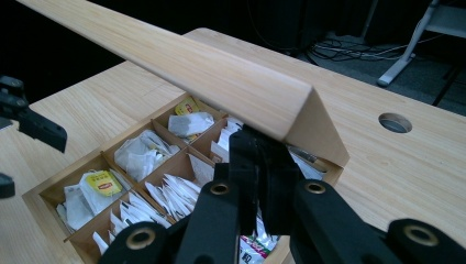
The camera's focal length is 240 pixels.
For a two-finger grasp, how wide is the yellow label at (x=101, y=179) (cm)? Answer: It's about 2.3 cm across.
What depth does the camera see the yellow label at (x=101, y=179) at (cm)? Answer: Roughly 25.4 cm from the viewpoint.
